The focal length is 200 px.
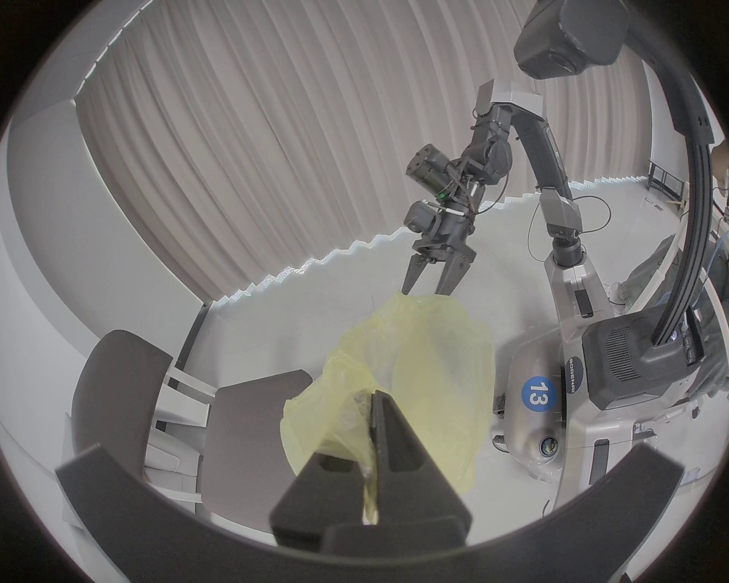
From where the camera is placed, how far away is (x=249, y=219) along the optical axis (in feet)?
4.340

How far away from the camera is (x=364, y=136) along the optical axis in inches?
40.11

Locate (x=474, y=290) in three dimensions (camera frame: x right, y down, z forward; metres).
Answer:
(0.570, -0.009, 0.954)

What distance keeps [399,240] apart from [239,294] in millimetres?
1586

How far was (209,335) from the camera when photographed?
1.476 meters

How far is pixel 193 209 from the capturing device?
1135mm

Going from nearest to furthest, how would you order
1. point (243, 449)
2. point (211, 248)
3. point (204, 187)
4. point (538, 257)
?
point (243, 449) < point (538, 257) < point (204, 187) < point (211, 248)

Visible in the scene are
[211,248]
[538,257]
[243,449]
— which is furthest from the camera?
[211,248]

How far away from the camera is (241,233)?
1346mm

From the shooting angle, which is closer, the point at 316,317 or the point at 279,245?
the point at 316,317

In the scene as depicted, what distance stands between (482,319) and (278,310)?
4.272 ft

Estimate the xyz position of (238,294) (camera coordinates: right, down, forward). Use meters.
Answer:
(-1.259, 0.023, 1.742)

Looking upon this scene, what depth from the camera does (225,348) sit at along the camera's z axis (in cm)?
128.0

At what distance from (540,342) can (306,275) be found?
1509 mm

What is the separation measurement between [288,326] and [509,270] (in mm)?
1387

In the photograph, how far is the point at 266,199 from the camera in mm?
1233

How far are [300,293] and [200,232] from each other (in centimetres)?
99.5

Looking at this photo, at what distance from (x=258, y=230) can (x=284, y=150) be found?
638mm

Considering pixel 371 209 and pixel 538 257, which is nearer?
pixel 538 257

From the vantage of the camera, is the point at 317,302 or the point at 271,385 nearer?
the point at 271,385

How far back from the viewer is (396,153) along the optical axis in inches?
43.36

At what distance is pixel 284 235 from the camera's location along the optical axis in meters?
1.429

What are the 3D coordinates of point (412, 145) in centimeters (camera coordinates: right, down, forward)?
(30.9, -96.7, 108.8)
